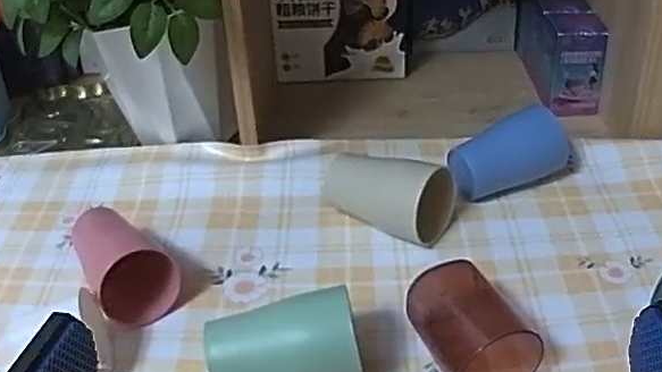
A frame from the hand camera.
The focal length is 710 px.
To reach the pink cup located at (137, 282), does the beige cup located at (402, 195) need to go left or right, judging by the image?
left
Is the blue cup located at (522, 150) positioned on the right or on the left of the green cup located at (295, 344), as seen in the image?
right
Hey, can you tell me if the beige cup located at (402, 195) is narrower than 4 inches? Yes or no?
yes
